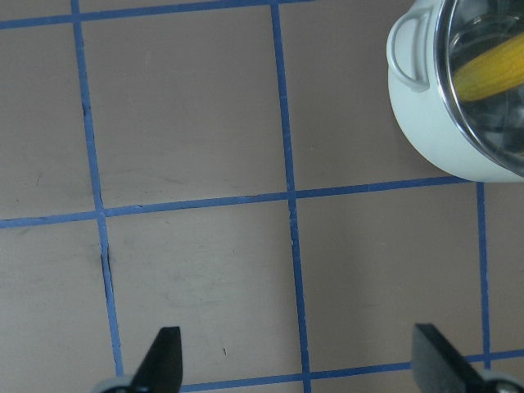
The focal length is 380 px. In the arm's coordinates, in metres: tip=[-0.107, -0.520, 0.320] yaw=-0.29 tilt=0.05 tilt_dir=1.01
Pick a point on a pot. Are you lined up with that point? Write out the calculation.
Pot: pixel (443, 140)
Where the gripper would land: (271, 228)
Error right in the image ≈ 0.168 m
Error up in the image ≈ 0.099 m
Image right, in the arm's axes = (cos(yaw), sin(yaw)) = (cos(-0.29), sin(-0.29)) = (0.958, -0.286)
Image up, in the arm's axes = (-sin(yaw), cos(yaw)) = (0.286, 0.958)
Move = error right * image right + error up * image up = 0.168 * (0.958, -0.286) + 0.099 * (0.286, 0.958) = (0.189, 0.047) m
Target = tip + move = (-0.107, -0.520) + (0.189, 0.047) = (0.082, -0.473) m
Distance to move = sqrt(0.189^2 + 0.047^2) = 0.195 m
Lined up (within 0.02 m)? 0.195 >= 0.02, so no
